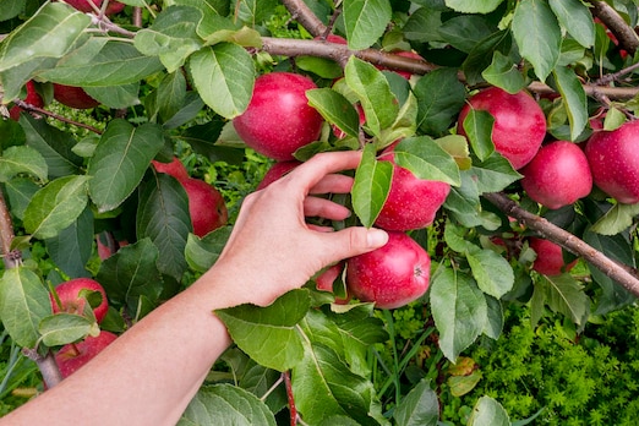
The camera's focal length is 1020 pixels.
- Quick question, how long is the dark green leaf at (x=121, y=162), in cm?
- 8.2 cm
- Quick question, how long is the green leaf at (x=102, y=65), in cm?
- 9.5 cm
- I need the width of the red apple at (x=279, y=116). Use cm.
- 7.2 cm
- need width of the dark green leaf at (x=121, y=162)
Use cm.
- 4.8 cm
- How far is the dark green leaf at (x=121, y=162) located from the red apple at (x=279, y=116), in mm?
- 166 mm
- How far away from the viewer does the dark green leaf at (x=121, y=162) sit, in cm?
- 90.2 cm
